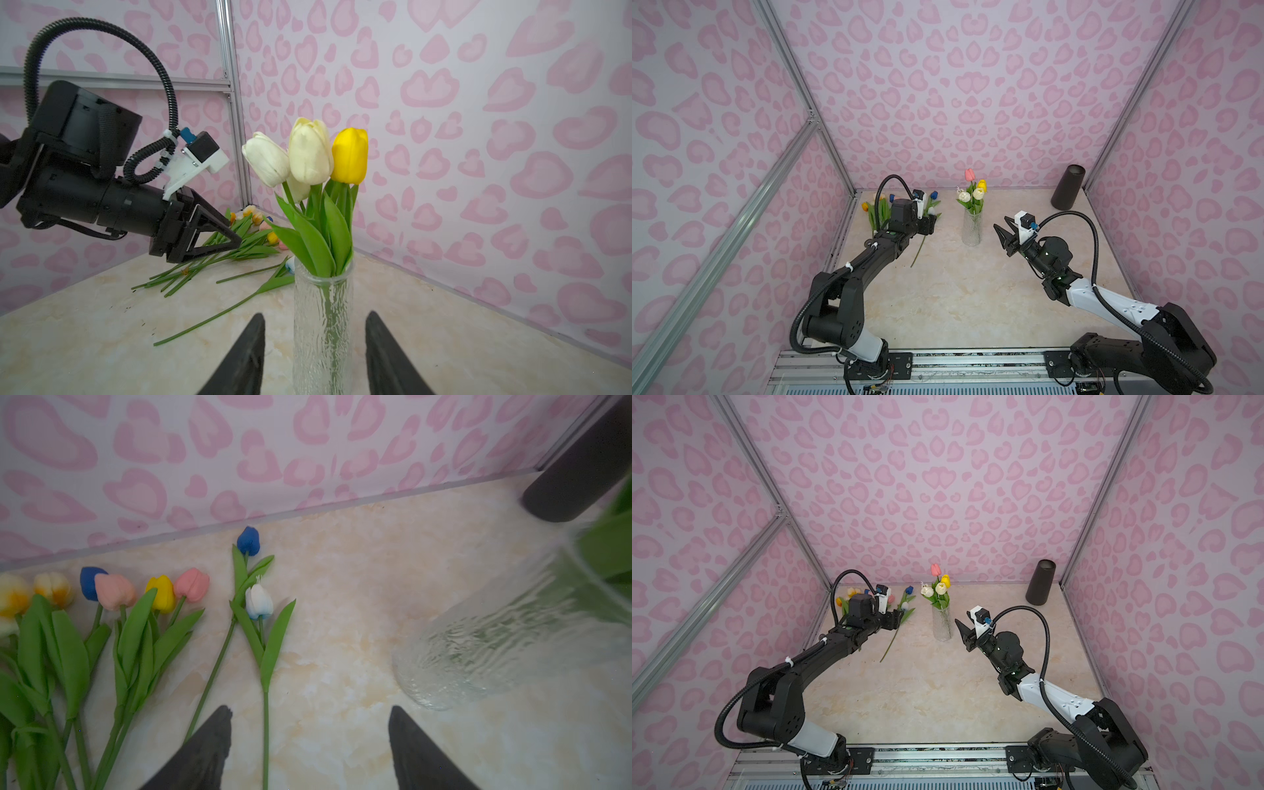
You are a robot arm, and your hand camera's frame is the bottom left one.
Question: Looking at the picture, what's the actual width of the white-blue tulip at (259, 602)? Tell me briefly.
Answer: Something like 3 cm.

Question: which of the white-blue tulip at (259, 602) and the blue tulip at (248, 541) does the camera see from farther away
Tell me briefly.
Answer: The blue tulip.

